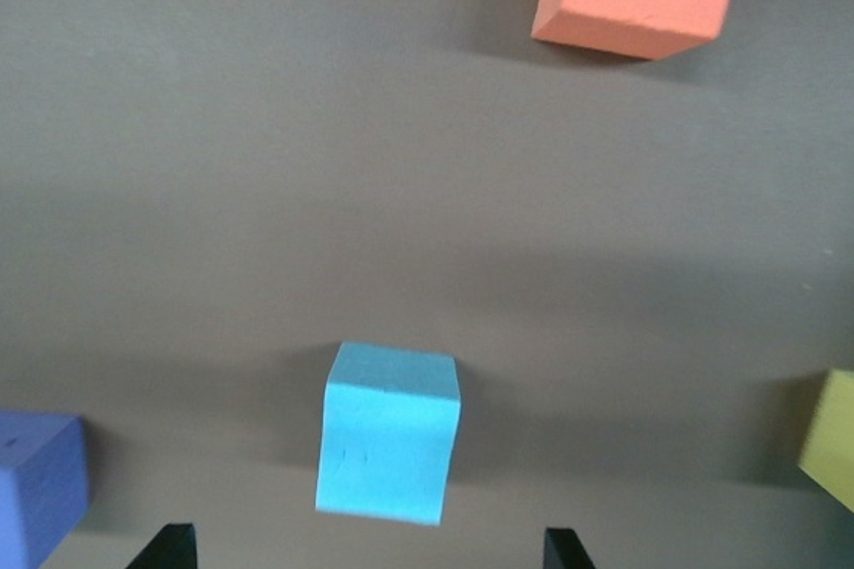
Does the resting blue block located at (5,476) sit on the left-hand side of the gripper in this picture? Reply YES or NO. YES
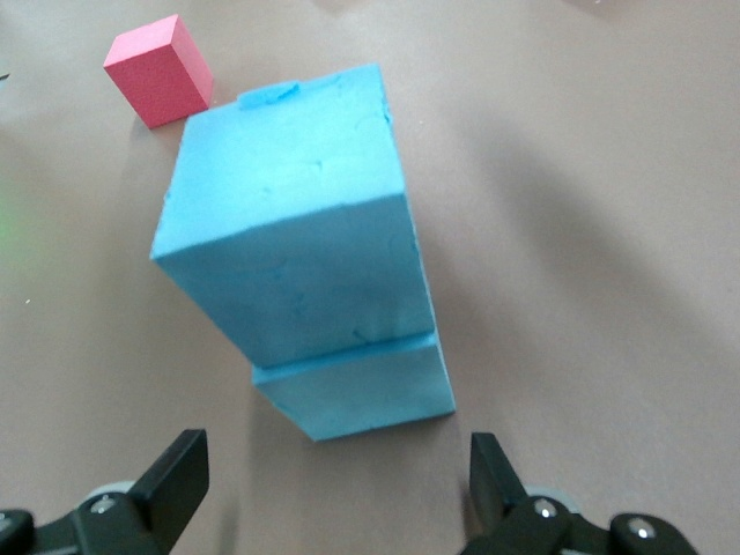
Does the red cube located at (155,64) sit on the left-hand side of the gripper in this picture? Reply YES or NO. YES
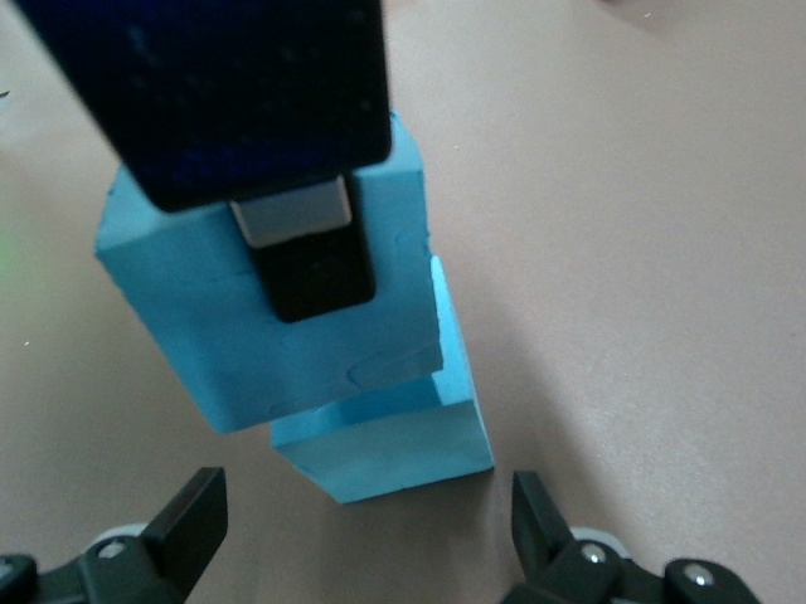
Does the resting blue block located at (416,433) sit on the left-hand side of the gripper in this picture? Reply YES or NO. NO
